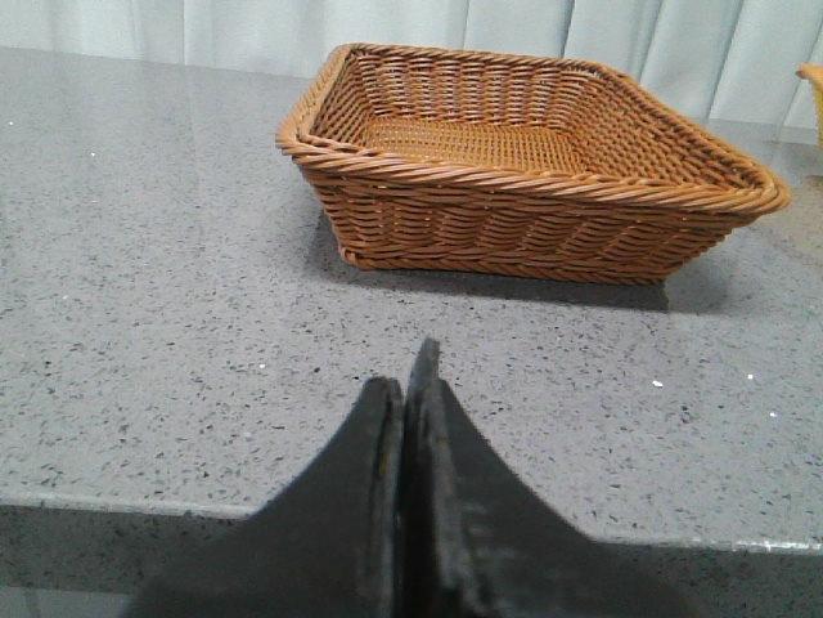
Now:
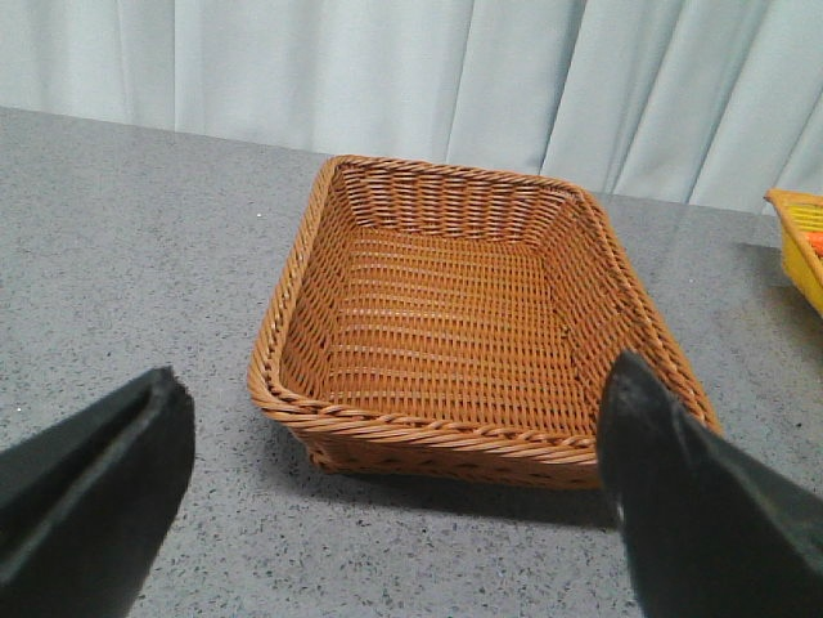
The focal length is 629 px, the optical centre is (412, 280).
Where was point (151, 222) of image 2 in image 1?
[164, 114]
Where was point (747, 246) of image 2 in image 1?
[777, 143]
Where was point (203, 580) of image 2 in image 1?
[238, 334]
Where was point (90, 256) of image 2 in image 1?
[103, 133]
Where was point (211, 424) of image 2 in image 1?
[237, 236]
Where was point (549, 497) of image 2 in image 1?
[602, 290]
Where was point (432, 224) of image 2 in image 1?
[452, 112]
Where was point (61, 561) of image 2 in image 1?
on the gripper
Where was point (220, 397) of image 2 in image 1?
[244, 220]
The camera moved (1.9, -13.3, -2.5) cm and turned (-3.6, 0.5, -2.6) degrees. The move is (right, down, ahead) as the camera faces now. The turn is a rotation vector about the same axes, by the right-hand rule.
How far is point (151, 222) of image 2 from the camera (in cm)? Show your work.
Match in image 1: (164, 114)
Lens distortion: small
Corrected for the turn = (164, 114) rotated by (3.6, -0.5, 2.6) degrees = (162, 59)
Parallax in y = 59 - 222 = -163 px
Pixels from centre = 59 - 280 = -221 px
Depth = (focal length · move down - pixels from centre · move ahead) / parallax = (629 · (-13.3) - (-221) · (-2.5)) / (-163) = (-8365.7 - 552.5) / (-163) = -8918.2 / (-163) = 54.7 cm
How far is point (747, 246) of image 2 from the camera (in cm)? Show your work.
Match in image 1: (777, 143)
Lens distortion: small
Corrected for the turn = (777, 143) rotated by (3.6, -0.5, 2.6) degrees = (782, 119)
Parallax in y = 119 - 246 = -127 px
Pixels from centre = 119 - 280 = -161 px
Depth = (focal length · move down - pixels from centre · move ahead) / parallax = (629 · (-13.3) - (-161) · (-2.5)) / (-127) = (-8365.7 - 402.5) / (-127) = -8768.2 / (-127) = 69.0 cm
